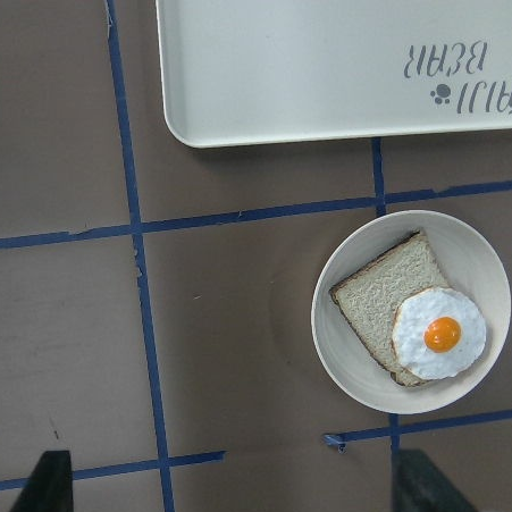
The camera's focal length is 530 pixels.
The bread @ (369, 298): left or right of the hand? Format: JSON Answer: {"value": "right"}
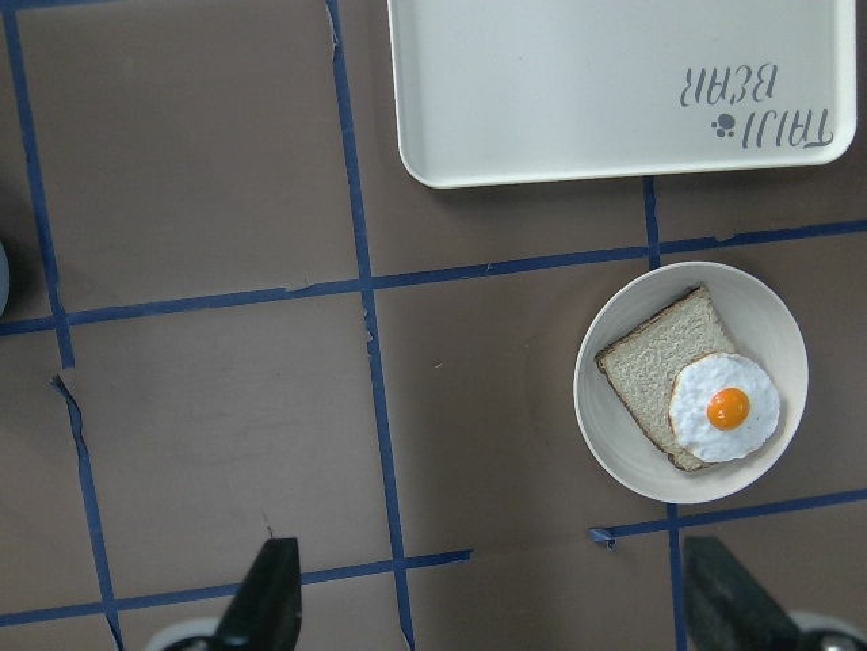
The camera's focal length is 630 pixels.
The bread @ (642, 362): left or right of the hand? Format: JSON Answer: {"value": "right"}
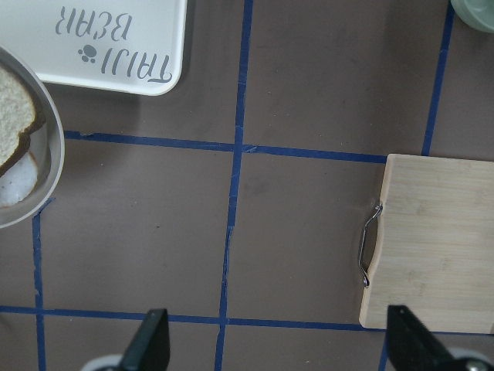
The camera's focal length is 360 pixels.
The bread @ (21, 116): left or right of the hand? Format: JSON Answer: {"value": "left"}
